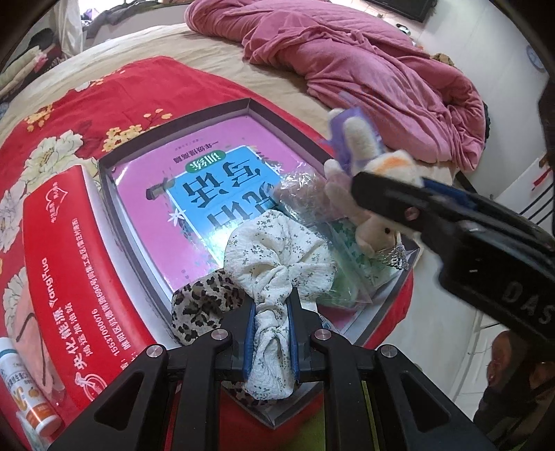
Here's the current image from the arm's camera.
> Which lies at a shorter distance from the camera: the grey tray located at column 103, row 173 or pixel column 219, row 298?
Pixel column 219, row 298.
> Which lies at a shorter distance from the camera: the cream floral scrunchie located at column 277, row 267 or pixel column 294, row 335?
Pixel column 294, row 335.
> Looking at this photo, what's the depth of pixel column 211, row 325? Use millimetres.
119 mm.
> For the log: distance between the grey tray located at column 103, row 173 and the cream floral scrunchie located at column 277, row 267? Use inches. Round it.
8 in.
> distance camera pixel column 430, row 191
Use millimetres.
68 mm.
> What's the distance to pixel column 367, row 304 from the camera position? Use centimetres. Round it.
18 cm.
